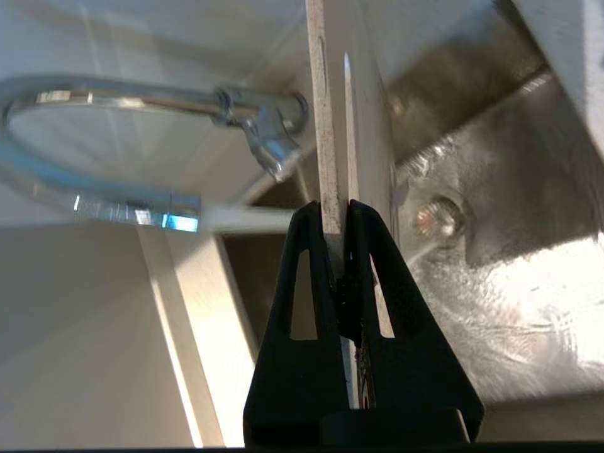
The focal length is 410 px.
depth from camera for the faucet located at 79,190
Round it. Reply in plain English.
From the viewpoint of this photo, the faucet located at 79,190 is 22 cm away.
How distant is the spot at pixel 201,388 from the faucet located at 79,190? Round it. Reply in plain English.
The segment joining the faucet located at 79,190 and the spot at pixel 201,388 has a length of 70 cm.
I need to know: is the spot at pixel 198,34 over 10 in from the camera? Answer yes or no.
Yes.
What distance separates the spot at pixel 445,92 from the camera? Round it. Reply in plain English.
Relative to the camera, the spot at pixel 445,92 sits at a depth of 49 cm.
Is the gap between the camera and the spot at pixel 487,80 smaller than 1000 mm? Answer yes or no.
Yes.
